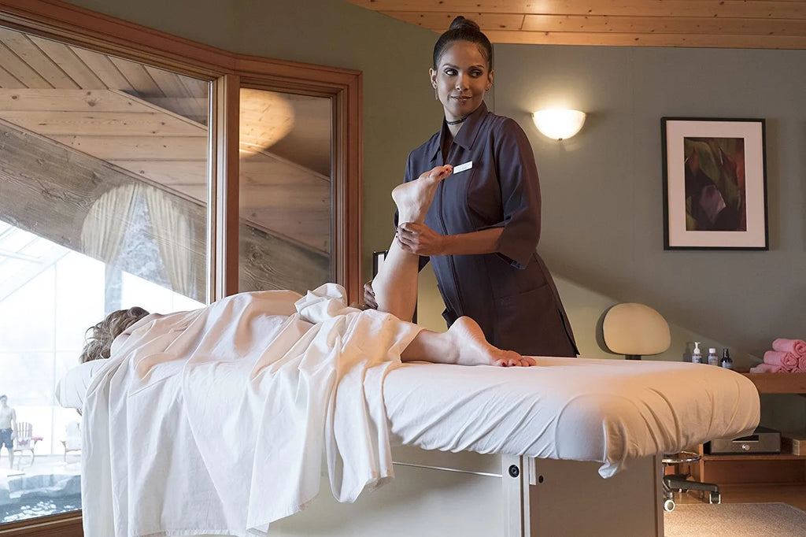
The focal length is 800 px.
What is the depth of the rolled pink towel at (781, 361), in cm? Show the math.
Edges: (763, 356), (798, 363)
Actual span ≈ 17.5 cm
Span in pixels = √((798 - 763)² + (363 - 356)²) = 36 px
Depth = focal length × actual span / span in pixels = 800 × 17.5 / 36 = 388.9 cm
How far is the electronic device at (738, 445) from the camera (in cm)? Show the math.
Edges: (703, 445), (781, 445)
Actual span ≈ 38.3 cm
Span in pixels = 781 - 703 = 78 px
Depth = focal length × actual span / span in pixels = 800 × 38.3 / 78 = 392.8 cm
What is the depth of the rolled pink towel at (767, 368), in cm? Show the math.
Edges: (750, 369), (782, 368)
Actual span ≈ 16.0 cm
Span in pixels = √((782 - 750)² + (369 - 368)²) = 32 px
Depth = focal length × actual span / span in pixels = 800 × 16.0 / 32 = 400.0 cm
